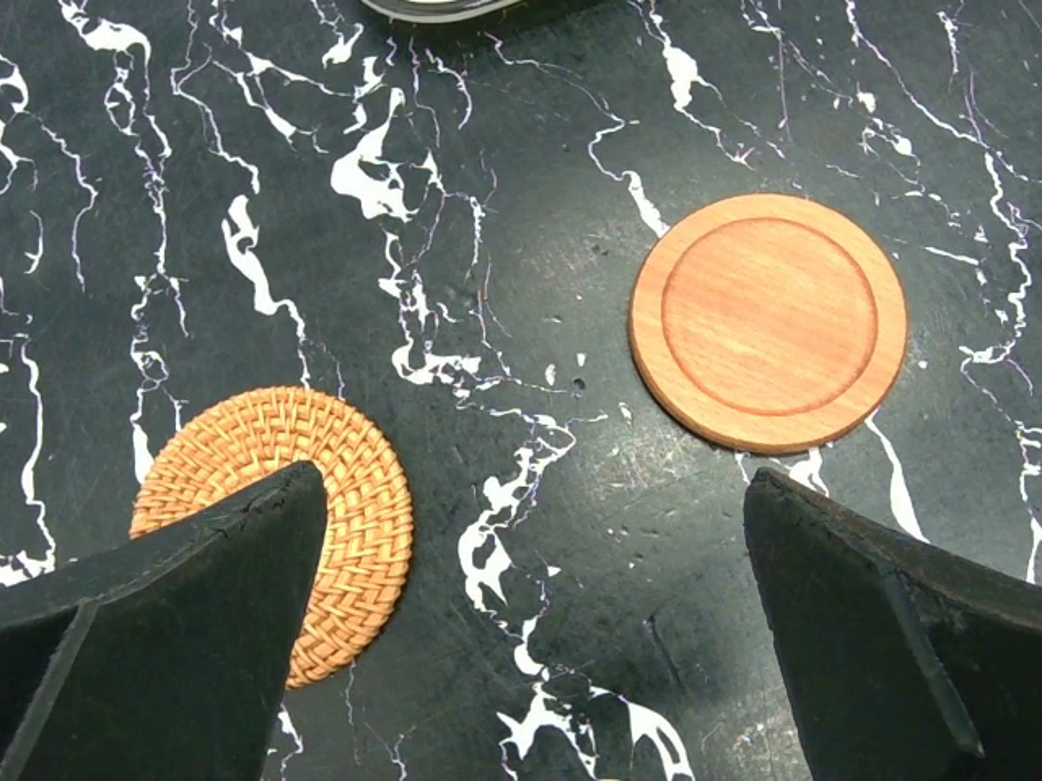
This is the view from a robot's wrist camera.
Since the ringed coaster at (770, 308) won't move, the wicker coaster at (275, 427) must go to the right in the image to meet it.
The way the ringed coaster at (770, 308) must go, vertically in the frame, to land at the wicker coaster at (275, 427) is down.
